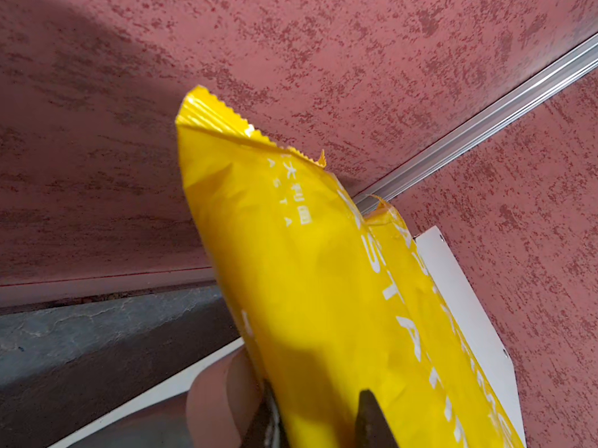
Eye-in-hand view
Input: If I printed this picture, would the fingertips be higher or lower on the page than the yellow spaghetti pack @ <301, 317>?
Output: lower
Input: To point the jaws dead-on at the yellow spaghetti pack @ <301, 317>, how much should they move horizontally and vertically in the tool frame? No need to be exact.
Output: left by 0.00 m, then up by 0.02 m
